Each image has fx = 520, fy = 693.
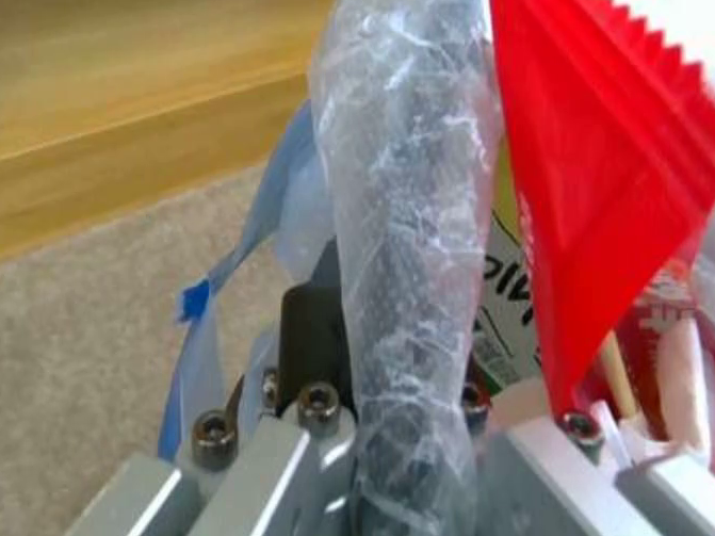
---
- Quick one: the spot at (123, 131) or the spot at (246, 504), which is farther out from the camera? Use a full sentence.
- Ranking the spot at (246, 504) and the spot at (123, 131) by depth, the farther comes out as the spot at (123, 131).
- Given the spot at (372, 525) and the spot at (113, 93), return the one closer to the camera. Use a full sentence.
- The spot at (372, 525) and the spot at (113, 93) differ in depth, and the closer of them is the spot at (372, 525).
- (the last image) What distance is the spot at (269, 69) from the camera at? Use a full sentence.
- The camera is separated from the spot at (269, 69) by 60.6 cm.
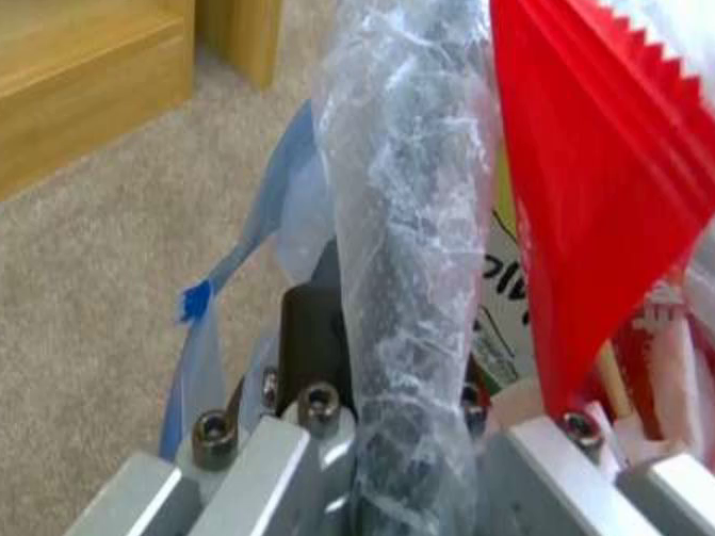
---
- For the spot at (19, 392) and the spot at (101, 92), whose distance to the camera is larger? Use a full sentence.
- Seen from the camera, of the spot at (19, 392) and the spot at (101, 92) the further one is the spot at (101, 92).
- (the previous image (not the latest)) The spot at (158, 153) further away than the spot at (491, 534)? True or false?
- True.
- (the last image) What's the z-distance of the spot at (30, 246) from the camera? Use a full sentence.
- The camera is separated from the spot at (30, 246) by 50.3 cm.
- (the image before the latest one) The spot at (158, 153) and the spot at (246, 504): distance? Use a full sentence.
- The spot at (246, 504) lies at a distance from the spot at (158, 153) of about 52.0 cm.
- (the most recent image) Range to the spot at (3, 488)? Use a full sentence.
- The spot at (3, 488) has a depth from the camera of 38.0 cm.
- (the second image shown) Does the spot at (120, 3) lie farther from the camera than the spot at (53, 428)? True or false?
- True.
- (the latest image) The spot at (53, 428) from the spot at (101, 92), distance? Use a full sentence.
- The distance separating the spot at (53, 428) and the spot at (101, 92) is roughly 29.6 cm.
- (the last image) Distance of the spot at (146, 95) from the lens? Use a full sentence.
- The camera's distance to the spot at (146, 95) comes out to 62.5 cm.
